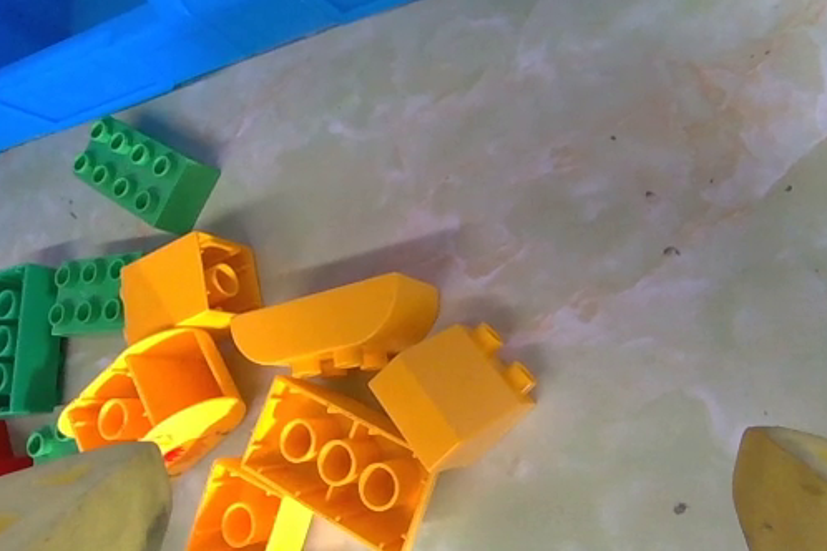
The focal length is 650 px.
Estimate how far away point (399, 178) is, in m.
0.240
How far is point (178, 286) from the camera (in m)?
0.229
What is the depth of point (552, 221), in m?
0.212
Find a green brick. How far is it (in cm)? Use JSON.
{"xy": [161, 186], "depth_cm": 26.3}
